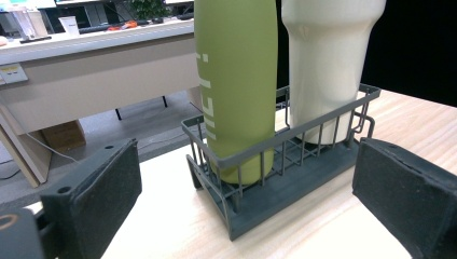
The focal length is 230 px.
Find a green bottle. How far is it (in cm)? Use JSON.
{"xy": [235, 23], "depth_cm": 16.4}
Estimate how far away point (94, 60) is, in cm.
125.0
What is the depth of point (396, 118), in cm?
42.1
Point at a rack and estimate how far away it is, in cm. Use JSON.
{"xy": [308, 164], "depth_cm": 30.0}
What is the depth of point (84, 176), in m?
0.065
